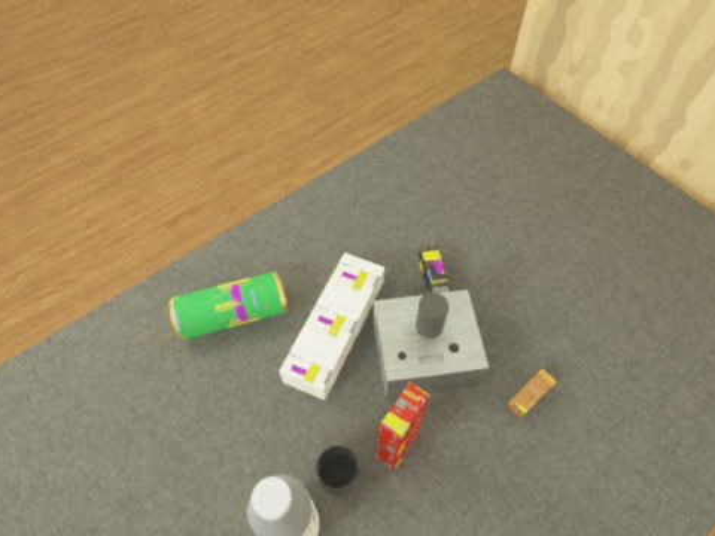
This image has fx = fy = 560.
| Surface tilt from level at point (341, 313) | 0° |
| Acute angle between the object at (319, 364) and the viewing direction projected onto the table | 25° |
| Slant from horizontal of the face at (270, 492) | 0° |
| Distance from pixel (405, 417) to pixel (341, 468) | 0.145 m |
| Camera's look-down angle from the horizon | 58° |
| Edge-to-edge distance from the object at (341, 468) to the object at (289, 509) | 0.019 m |
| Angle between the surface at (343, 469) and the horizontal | 0° |
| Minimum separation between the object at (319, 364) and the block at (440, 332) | 0.011 m |
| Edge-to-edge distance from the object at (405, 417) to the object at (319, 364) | 0.088 m |
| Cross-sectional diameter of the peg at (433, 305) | 0.033 m |
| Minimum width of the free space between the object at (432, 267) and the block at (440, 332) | 0.006 m |
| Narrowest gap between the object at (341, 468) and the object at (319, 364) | 0.062 m |
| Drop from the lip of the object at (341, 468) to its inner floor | 0.032 m |
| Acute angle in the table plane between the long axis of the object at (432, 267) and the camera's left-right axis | 80° |
